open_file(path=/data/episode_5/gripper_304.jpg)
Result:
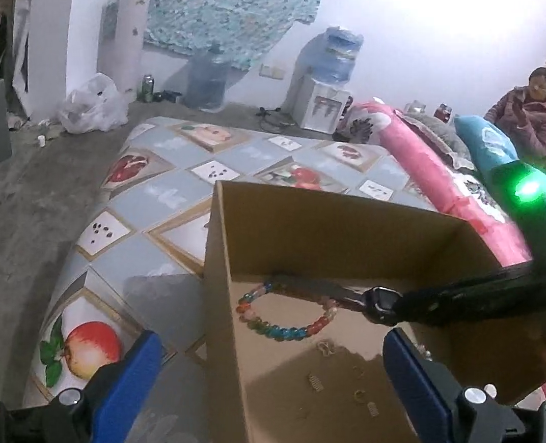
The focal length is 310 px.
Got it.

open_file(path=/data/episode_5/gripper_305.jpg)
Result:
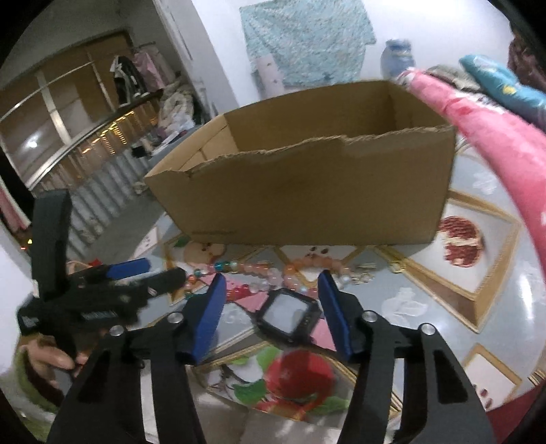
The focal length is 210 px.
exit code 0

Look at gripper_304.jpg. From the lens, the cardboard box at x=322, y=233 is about 310 mm away.
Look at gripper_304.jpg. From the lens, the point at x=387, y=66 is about 1997 mm away.
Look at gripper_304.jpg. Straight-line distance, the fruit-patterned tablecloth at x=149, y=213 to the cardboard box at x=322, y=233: 209 mm.
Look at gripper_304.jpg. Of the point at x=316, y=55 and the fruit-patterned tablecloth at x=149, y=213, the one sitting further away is the point at x=316, y=55.
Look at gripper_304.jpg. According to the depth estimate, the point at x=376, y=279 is 368 mm from the camera.
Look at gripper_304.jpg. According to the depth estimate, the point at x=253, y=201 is 272 mm from the camera.
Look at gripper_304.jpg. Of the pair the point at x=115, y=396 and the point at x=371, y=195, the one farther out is the point at x=371, y=195.
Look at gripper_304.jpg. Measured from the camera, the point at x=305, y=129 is 2113 mm away.
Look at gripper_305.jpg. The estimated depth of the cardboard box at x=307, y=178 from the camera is 150 mm.
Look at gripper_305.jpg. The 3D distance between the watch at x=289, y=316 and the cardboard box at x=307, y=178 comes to 105 mm.
